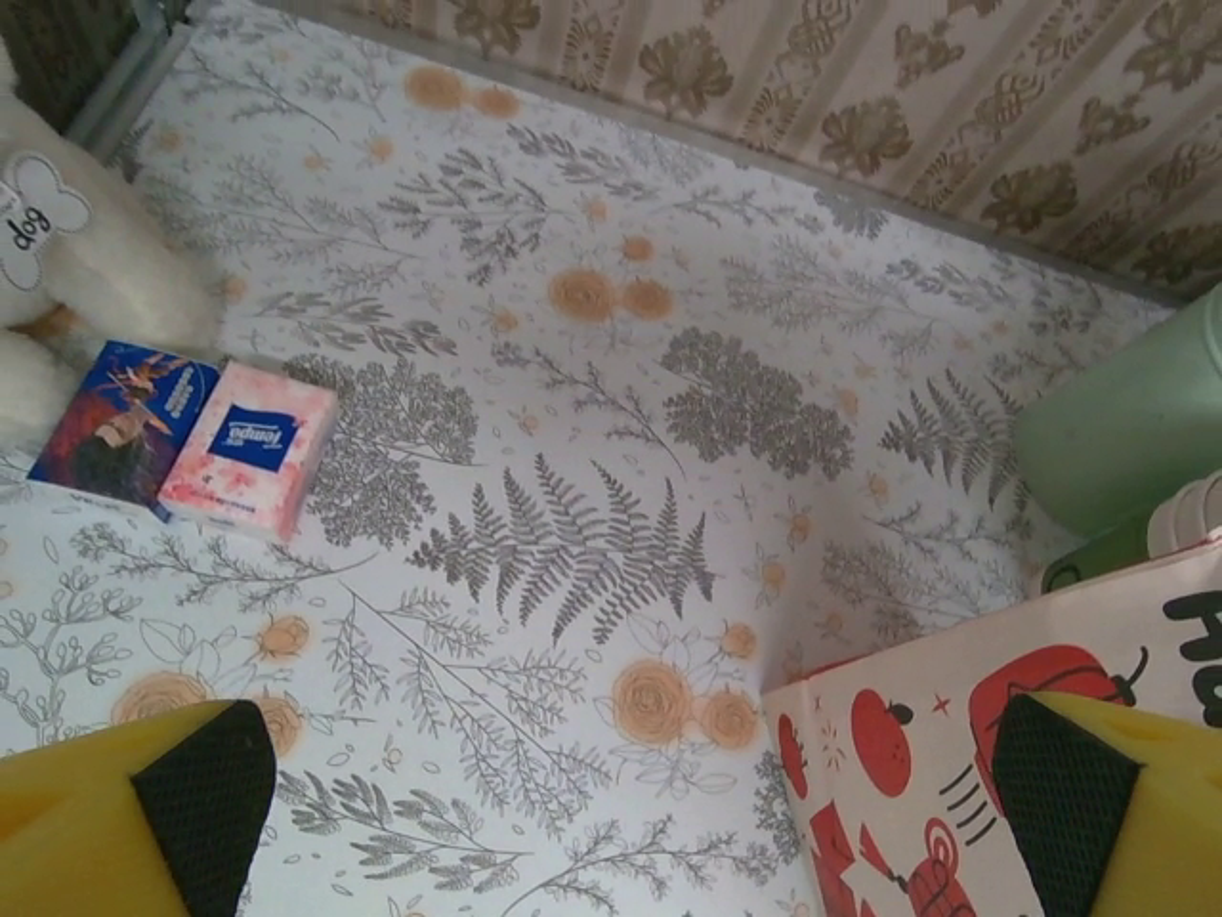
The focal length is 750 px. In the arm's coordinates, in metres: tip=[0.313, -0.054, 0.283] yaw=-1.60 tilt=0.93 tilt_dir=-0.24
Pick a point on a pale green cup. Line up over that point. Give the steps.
Pale green cup: pixel (1131, 430)
Where the gripper would land: (467, 796)
Offset right in the picture: about 0.342 m
Offset up in the picture: about 0.180 m
Picture right, in the arm's axes = (cos(yaw), sin(yaw)) = (cos(-1.60), sin(-1.60)) = (-0.029, -1.000)
Picture up, in the arm's axes = (-sin(yaw), cos(yaw)) = (1.000, -0.029)
Move = offset right * picture right + offset up * picture up = 0.342 * (-0.029, -1.000) + 0.180 * (1.000, -0.029) = (0.170, -0.347) m
New position = tip + move = (0.313, -0.054) + (0.170, -0.347) = (0.483, -0.401) m
Length of the move = sqrt(0.170^2 + (-0.347)^2) = 0.386 m
Lined up already (within 0.02 m)? 0.386 >= 0.02, so no
